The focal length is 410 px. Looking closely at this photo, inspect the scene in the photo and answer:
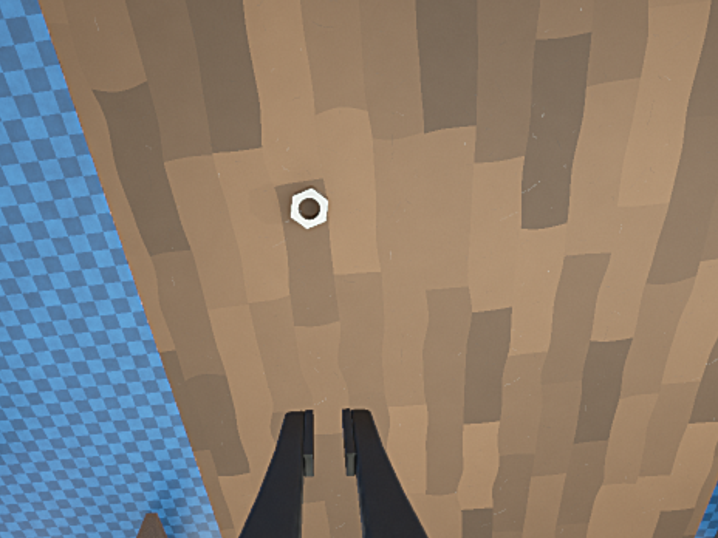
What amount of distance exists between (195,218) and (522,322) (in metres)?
0.36

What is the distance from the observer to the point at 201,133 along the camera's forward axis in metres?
0.36

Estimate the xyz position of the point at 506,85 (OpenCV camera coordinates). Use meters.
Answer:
(0.122, -0.153, 0.376)

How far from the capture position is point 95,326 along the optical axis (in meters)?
1.25

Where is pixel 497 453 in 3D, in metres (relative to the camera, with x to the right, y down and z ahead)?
(0.174, 0.239, 0.533)

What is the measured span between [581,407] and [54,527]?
2.10 metres

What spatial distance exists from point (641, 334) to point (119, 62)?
1.903ft

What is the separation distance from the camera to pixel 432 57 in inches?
14.26

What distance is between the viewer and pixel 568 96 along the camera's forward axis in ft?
1.26

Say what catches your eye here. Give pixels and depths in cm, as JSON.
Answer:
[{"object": "nut", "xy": [304, 217], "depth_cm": 38.6}]

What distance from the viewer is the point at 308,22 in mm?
343

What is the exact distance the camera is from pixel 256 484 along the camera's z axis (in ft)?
1.70

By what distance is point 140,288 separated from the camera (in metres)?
0.41

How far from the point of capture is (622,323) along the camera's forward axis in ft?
1.56
